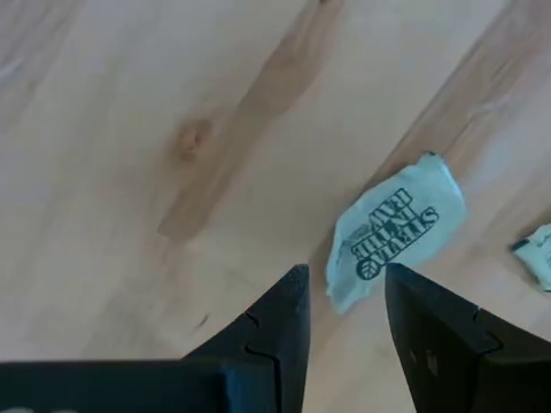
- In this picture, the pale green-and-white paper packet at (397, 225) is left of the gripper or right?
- Right
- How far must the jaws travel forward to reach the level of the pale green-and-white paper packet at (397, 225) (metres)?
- ~0.014 m
